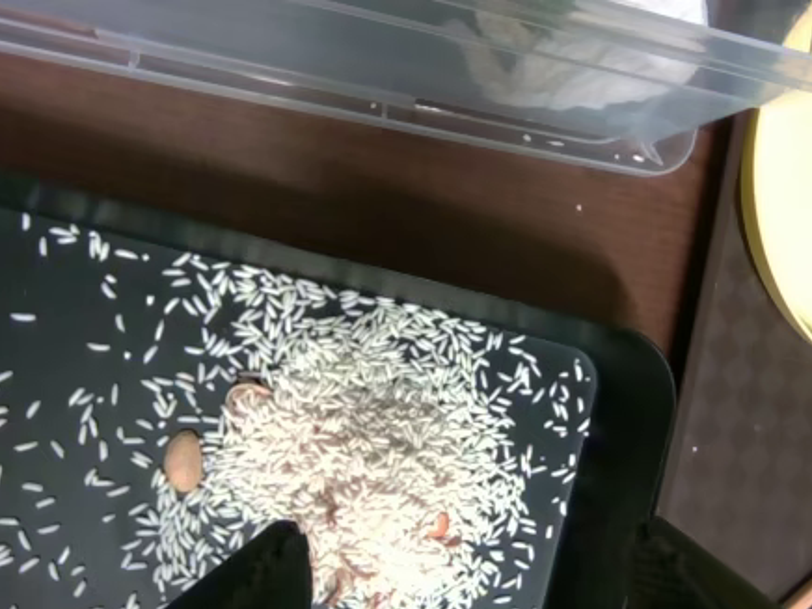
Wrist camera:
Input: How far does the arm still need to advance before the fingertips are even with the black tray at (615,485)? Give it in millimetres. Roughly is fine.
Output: 115 millimeters in the pointing direction.
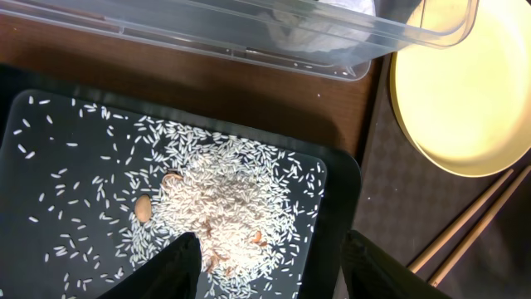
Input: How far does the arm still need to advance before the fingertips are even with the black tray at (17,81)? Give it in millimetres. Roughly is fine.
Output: 108 millimeters in the pointing direction.
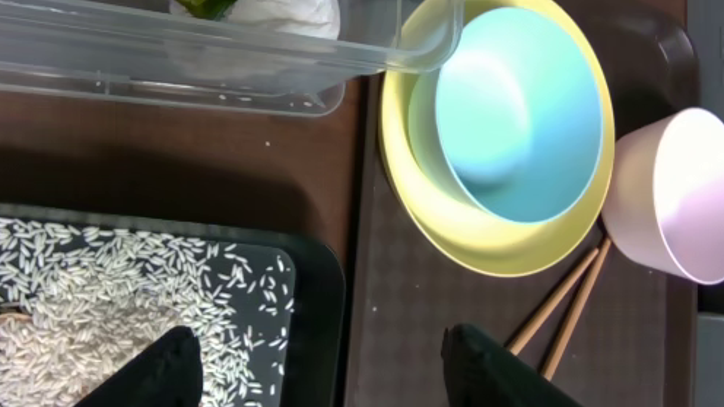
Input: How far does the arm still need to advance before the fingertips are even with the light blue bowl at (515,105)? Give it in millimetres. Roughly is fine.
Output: 234 millimeters in the pointing direction.
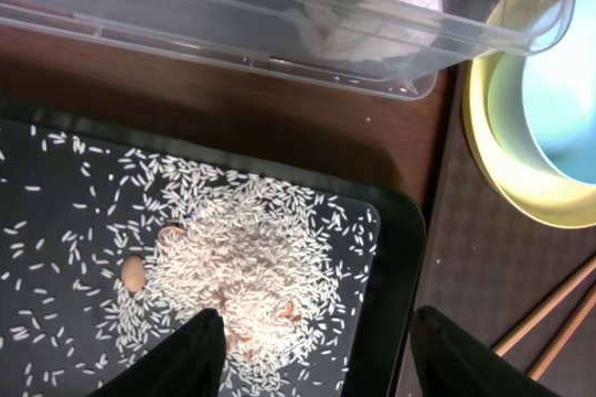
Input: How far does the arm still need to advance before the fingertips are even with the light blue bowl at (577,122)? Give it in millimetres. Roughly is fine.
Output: 200 millimeters in the pointing direction.
